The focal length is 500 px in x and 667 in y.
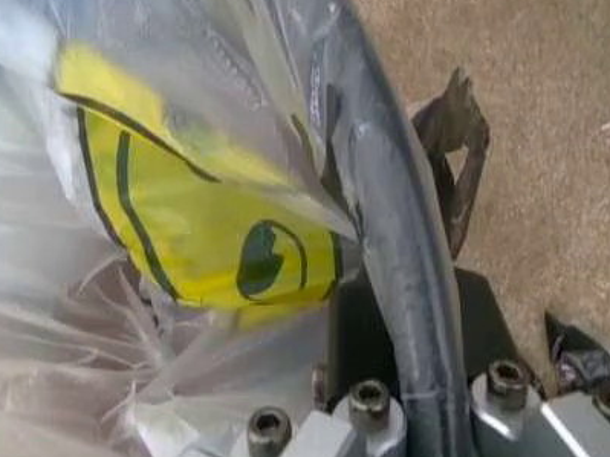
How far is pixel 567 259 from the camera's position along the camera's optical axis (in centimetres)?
35.9

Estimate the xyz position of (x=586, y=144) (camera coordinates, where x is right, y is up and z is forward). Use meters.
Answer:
(0.213, 0.048, 0.362)

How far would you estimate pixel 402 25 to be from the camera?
0.438 m

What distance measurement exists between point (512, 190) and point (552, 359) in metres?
0.103

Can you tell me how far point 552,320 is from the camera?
360mm

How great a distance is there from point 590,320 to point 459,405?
32.0 cm

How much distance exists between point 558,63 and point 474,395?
35.3cm

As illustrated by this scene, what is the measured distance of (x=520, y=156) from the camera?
1.256ft

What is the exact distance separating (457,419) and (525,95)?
350 millimetres

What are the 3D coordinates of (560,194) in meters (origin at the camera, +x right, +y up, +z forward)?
(0.196, 0.019, 0.367)

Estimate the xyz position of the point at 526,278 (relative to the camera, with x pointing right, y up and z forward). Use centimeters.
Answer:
(17.2, -2.9, 37.2)

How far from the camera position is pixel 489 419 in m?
0.084

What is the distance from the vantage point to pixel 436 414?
8.7 cm

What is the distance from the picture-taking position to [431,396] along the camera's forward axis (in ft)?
0.285

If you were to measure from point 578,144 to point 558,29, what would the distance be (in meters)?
0.070

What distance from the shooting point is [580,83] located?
0.368 m

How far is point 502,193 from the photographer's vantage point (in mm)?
387
